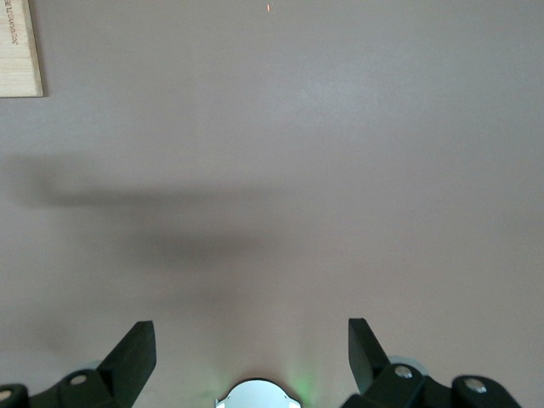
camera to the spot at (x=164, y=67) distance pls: 23.0 inches
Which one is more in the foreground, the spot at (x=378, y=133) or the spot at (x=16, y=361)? the spot at (x=378, y=133)
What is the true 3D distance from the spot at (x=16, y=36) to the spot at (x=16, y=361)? 26.2 inches
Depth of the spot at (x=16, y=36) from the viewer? 22.6 inches
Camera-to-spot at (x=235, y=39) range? 22.5 inches
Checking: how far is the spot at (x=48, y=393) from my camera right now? 4.1 inches
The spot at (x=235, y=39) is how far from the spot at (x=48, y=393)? 22.9 inches
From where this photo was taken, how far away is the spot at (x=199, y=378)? 28.1 inches
